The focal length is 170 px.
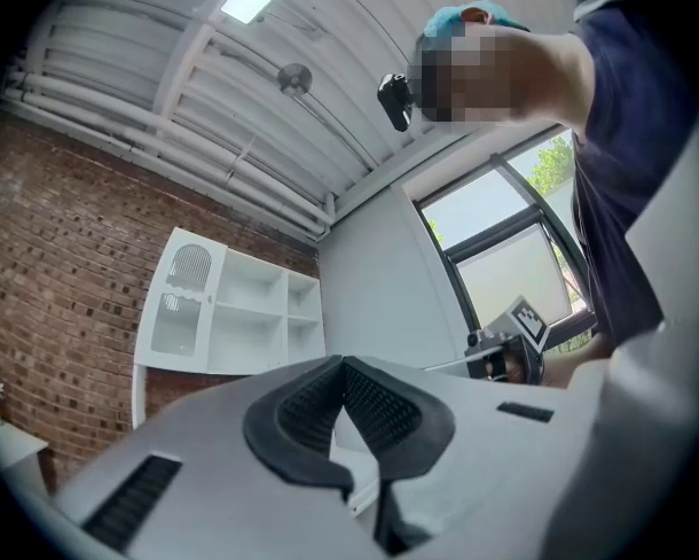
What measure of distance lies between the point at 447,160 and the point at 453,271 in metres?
0.947

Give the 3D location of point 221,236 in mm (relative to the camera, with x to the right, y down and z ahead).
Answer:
(-961, -322, 1099)

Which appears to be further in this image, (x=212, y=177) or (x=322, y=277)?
(x=322, y=277)

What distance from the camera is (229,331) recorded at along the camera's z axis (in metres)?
0.873

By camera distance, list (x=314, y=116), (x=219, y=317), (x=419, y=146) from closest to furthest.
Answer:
1. (x=219, y=317)
2. (x=314, y=116)
3. (x=419, y=146)

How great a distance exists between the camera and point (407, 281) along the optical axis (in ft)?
3.889

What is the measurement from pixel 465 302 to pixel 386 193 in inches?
45.83

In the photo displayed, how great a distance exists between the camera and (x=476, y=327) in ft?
3.388

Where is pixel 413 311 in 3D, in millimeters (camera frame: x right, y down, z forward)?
(421, 209, 1107)

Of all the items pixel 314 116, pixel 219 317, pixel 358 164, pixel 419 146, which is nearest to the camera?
pixel 219 317

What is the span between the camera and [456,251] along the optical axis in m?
1.241

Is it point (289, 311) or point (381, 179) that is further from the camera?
point (381, 179)

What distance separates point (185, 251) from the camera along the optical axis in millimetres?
623

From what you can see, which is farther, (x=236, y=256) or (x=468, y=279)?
(x=468, y=279)

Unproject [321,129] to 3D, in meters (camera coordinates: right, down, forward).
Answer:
(-0.217, -1.225, 1.122)

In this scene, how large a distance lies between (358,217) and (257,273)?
110.1 centimetres

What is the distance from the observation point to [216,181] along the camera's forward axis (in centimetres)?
98.9

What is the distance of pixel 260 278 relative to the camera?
113.3 centimetres

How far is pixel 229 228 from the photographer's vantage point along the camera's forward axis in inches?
46.20

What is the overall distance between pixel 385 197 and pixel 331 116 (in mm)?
837

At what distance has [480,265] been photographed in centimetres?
119.0

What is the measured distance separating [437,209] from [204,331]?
190.7cm

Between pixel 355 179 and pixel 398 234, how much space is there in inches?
30.84
